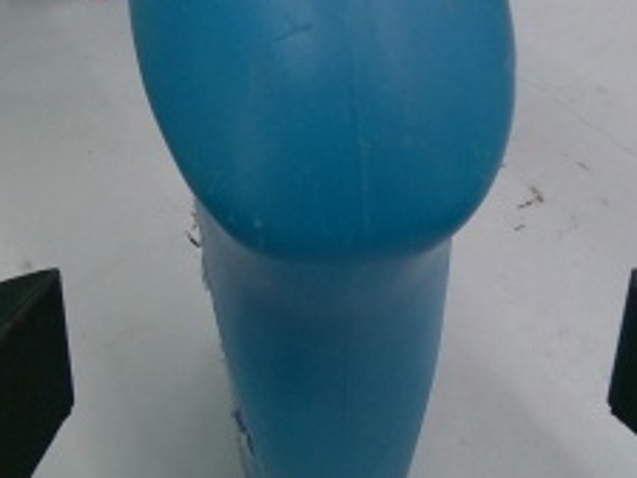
true distance the bottle located at column 325, row 189 to the spot at pixel column 81, row 271: 21.0 cm
the bottle located at column 325, row 189 depth: 7.6 cm
range to the spot at pixel column 118, row 448: 20.8 cm
